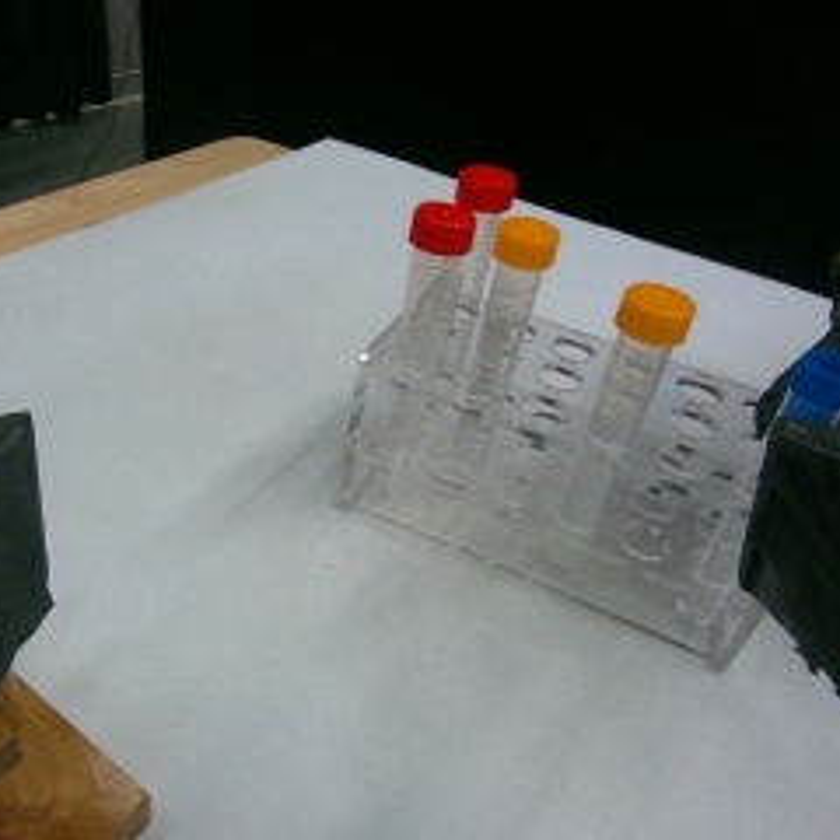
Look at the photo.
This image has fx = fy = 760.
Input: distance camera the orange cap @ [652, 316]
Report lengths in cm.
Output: 21.9 cm
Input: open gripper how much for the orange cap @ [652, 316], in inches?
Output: 0.8 in
